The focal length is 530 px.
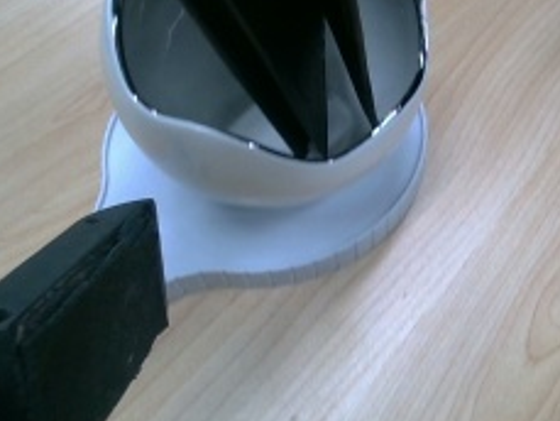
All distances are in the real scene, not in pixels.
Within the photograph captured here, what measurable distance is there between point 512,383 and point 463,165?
112 mm

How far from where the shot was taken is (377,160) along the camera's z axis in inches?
8.34

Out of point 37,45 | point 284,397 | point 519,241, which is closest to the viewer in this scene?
point 284,397

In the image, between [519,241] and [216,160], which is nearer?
[216,160]

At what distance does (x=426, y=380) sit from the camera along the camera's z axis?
215mm

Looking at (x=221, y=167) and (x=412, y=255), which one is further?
(x=412, y=255)

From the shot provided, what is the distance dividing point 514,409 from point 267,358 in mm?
103

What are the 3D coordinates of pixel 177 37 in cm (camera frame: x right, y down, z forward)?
(-4.4, -7.6, 23.9)

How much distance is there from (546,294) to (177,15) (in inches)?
8.03

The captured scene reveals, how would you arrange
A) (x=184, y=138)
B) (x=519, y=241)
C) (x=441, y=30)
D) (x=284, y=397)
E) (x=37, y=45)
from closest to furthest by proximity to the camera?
(x=184, y=138) → (x=284, y=397) → (x=519, y=241) → (x=441, y=30) → (x=37, y=45)

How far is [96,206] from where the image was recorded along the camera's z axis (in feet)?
0.899

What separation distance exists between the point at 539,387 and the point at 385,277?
79 mm

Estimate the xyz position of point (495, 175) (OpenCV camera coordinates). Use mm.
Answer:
(112, -18, 264)

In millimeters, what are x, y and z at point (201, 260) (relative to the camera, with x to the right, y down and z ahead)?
(-34, 22, 244)

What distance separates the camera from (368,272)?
0.244 metres

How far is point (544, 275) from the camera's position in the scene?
0.231 m

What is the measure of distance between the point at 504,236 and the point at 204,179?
14.3cm

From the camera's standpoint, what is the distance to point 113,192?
272 millimetres

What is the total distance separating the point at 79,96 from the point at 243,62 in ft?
0.640

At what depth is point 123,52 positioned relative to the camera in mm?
195

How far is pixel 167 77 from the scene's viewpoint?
23.7 cm

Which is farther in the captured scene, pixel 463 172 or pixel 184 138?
pixel 463 172

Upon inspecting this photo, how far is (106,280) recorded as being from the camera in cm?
7.9
